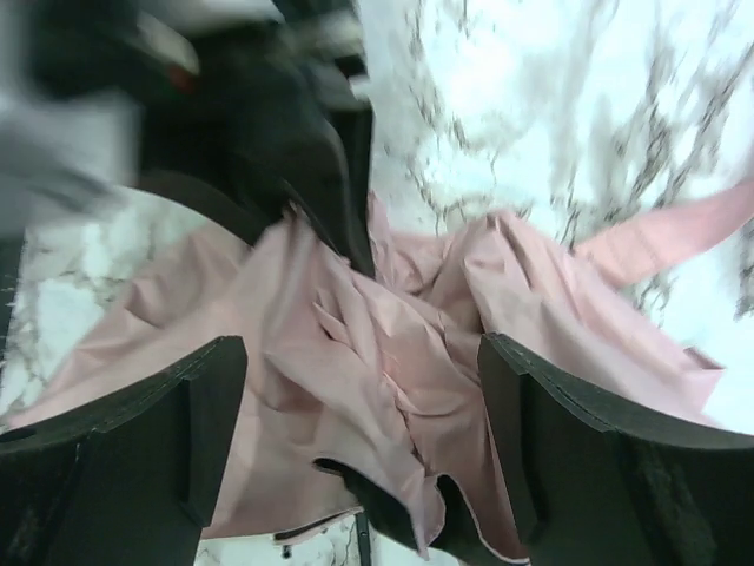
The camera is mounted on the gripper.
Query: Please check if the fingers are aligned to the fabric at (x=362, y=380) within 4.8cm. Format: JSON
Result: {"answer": true}
